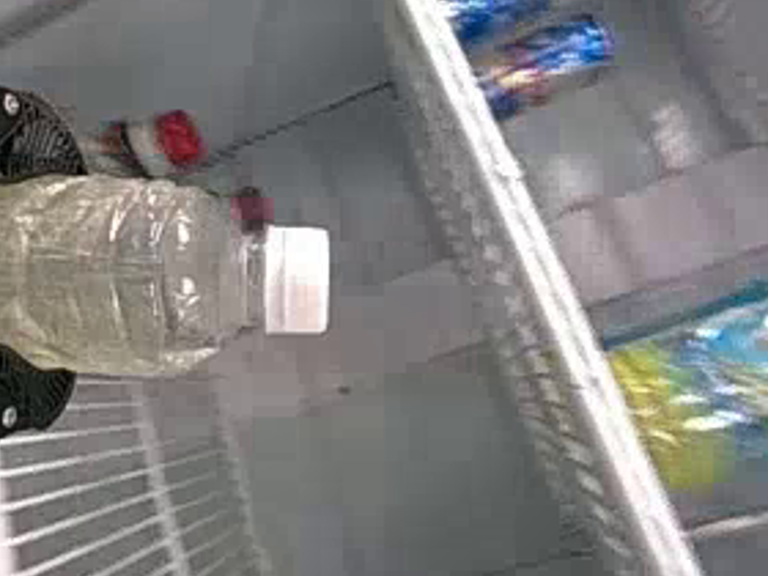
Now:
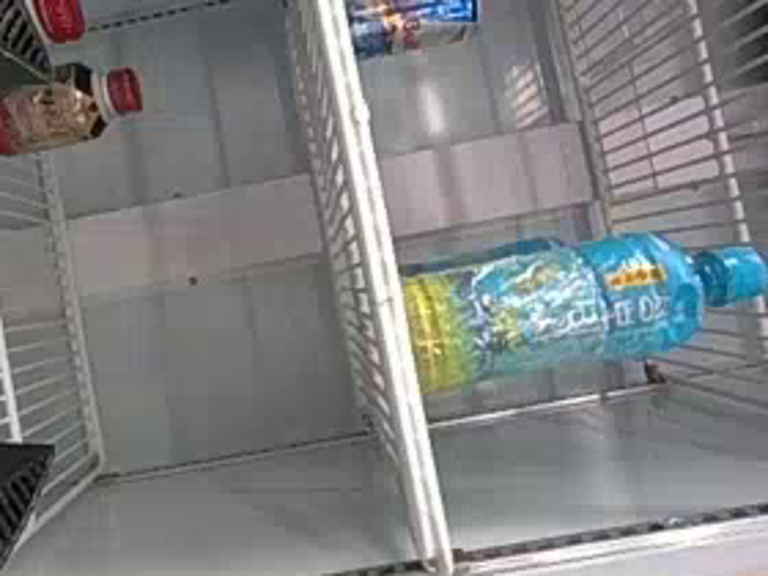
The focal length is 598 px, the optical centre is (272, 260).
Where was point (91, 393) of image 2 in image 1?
[257, 526]
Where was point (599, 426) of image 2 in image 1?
out of view
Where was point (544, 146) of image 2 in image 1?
[731, 179]
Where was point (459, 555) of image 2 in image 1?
out of view
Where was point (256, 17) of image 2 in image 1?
[368, 114]
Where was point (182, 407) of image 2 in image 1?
[355, 534]
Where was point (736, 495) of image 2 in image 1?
out of view
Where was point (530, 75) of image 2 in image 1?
[688, 105]
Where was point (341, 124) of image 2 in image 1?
[487, 185]
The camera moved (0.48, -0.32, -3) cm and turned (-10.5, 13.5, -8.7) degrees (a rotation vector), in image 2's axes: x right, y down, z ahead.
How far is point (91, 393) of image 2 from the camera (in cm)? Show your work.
Match in image 1: (257, 526)
Lens distortion: small
Corrected for the turn = (257, 526) rotated by (10.5, -13.5, 8.7) degrees = (86, 396)
Parallax in x = 86 − 91 = -5 px, too small to triangulate
Depth ≈ 62.8 cm
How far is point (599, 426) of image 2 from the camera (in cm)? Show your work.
Match in image 1: out of view, so can't triangulate
Depth ≈ 49.5 cm
